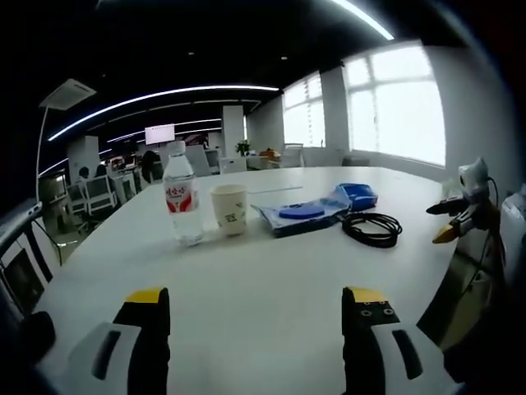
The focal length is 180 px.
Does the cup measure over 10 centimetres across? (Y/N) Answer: N
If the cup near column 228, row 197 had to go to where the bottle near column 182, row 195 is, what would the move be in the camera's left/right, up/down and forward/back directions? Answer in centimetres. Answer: 7.0 centimetres left, 0.3 centimetres up, 3.2 centimetres back
